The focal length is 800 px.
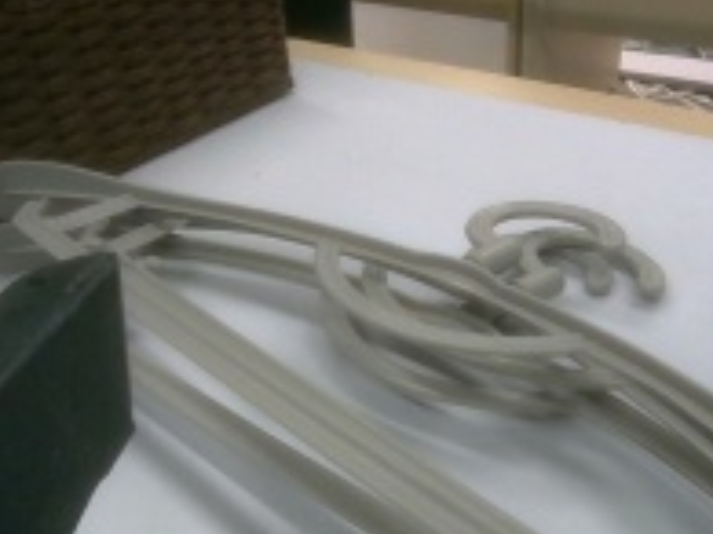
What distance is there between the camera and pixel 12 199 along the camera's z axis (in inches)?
14.65

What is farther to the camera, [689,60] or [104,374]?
[689,60]

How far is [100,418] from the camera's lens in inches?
3.60

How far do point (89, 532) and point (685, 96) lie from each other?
7.603 feet

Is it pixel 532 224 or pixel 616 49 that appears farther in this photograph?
pixel 616 49

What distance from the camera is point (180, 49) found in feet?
1.581

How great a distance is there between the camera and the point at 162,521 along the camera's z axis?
250mm

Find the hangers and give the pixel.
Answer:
(389, 316)

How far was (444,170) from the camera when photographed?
1.468 feet

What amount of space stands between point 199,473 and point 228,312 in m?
0.091

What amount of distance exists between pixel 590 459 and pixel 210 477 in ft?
0.409

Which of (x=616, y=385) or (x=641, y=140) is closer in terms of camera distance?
(x=616, y=385)

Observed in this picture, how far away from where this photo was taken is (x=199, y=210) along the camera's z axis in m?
0.365

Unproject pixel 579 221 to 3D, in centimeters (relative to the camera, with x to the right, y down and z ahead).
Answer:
(10.5, -2.2, 37.5)

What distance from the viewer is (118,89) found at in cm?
45.6

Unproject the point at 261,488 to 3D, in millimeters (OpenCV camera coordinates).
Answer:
(-31, 71, 259)

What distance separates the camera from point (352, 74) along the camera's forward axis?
59.5cm

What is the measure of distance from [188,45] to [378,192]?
161 millimetres
